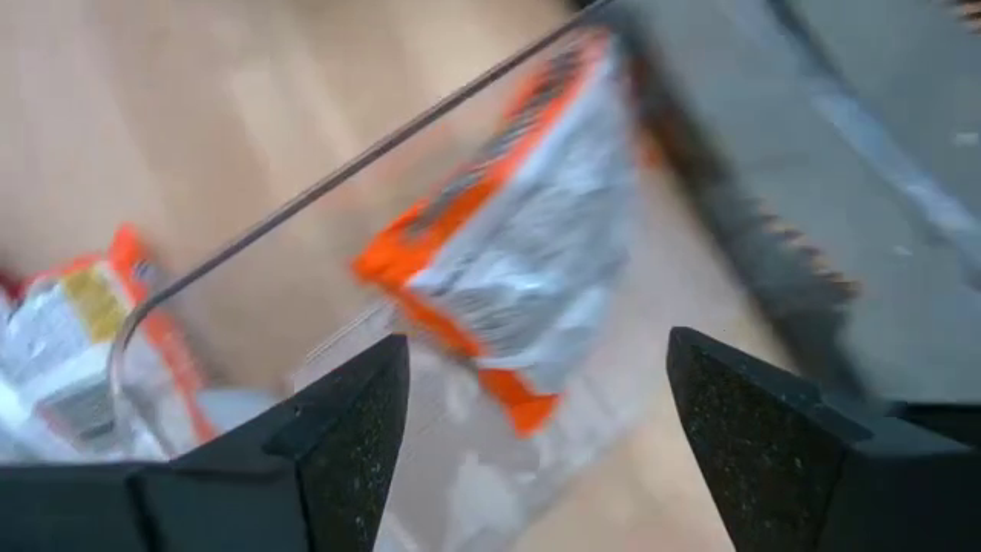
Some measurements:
Give the straight-line distance between the packet at <495, 262> and the tool tip. [mm] Leave out the unit.
76

